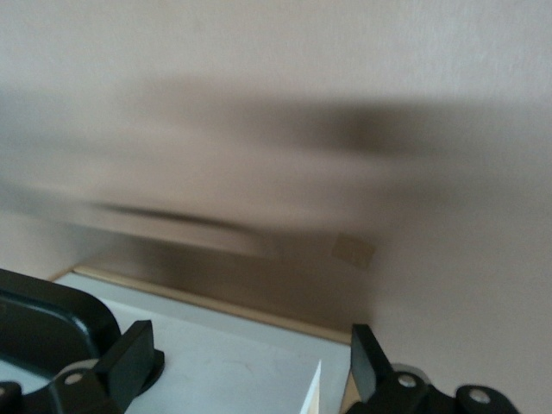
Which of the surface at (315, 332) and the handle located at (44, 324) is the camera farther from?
The surface at (315, 332) is further away.
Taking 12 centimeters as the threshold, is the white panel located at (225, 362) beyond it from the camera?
Yep
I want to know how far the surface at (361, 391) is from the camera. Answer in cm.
The depth is 12.7 centimeters.
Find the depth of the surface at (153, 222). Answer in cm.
About 31.1 centimeters.
